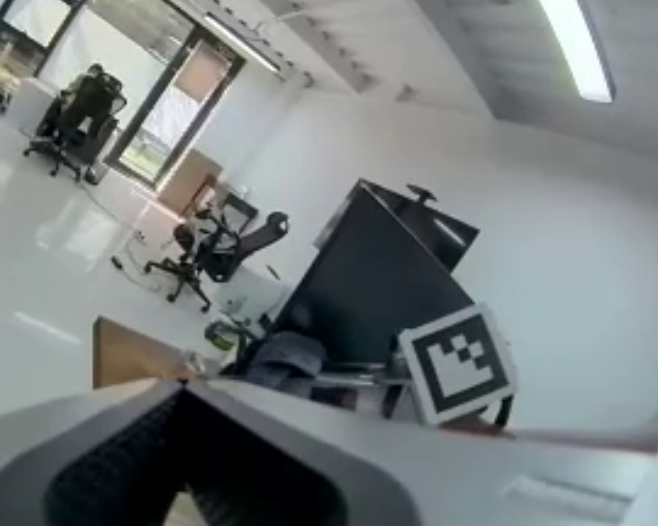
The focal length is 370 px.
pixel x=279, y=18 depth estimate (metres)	3.33
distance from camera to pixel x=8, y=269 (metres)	1.42
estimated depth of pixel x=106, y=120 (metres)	2.96
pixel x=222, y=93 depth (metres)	4.99
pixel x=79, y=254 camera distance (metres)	2.10
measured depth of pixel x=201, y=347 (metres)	2.42
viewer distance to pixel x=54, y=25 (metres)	3.35
